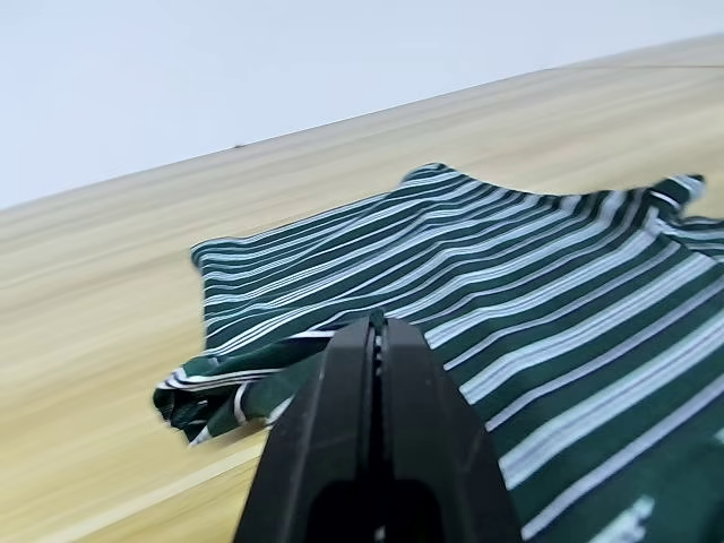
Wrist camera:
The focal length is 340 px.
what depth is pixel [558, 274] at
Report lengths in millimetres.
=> Looks like 218 millimetres.
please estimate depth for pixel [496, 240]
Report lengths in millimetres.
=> 262 millimetres.
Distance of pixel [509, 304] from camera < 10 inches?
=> yep
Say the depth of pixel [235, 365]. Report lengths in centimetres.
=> Close to 17.2 centimetres.
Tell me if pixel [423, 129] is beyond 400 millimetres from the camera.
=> yep
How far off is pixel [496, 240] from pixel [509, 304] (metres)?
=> I'd say 0.078 metres.
